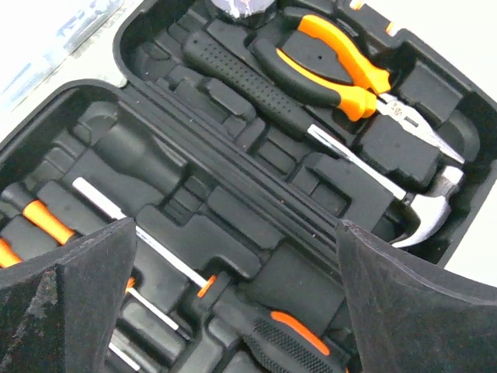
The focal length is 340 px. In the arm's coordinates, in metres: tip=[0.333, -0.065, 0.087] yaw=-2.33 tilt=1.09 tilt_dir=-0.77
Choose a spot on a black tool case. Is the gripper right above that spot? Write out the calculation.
Black tool case: pixel (456, 102)
Where the gripper would land: (235, 236)
Gap right in the image ≈ 0.150 m
Gap up in the image ≈ 0.092 m
Image right, in the arm's axes = (cos(yaw), sin(yaw)) = (cos(-2.33), sin(-2.33)) = (-0.688, -0.725)
Image up, in the arm's axes = (-sin(yaw), cos(yaw)) = (0.725, -0.688)
Move = gap right · image right + gap up · image up = 0.150 · (-0.688, -0.725) + 0.092 · (0.725, -0.688) = (-0.036, -0.172) m
Target = tip + move = (0.333, -0.065) + (-0.036, -0.172) = (0.297, -0.237) m
Distance to move = √((-0.036)² + (-0.172)²) = 0.176 m
Lined up (within 0.02 m)? 0.176 ≥ 0.02, so no
